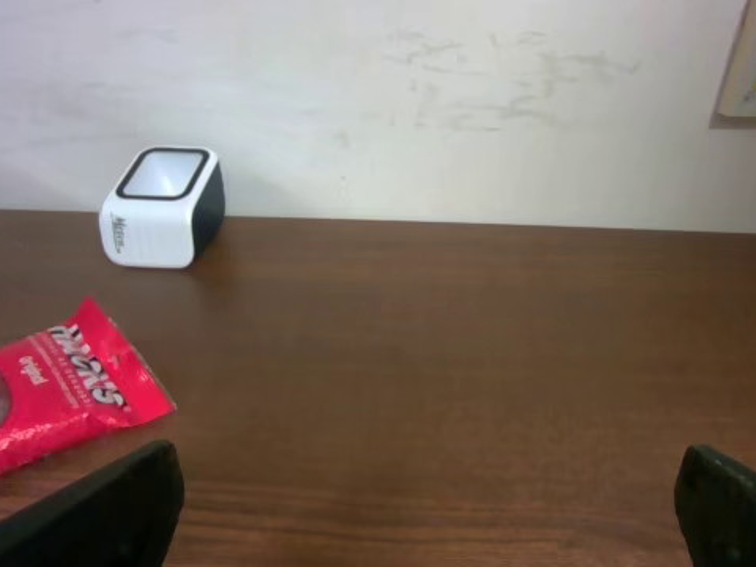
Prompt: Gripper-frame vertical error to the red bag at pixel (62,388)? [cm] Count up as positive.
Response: -11.8

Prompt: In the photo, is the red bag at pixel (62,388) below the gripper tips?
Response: no

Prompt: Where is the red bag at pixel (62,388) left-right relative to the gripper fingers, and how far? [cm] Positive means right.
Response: -22.5

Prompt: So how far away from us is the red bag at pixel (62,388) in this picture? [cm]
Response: 31.1

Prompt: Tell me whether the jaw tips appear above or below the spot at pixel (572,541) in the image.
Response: above

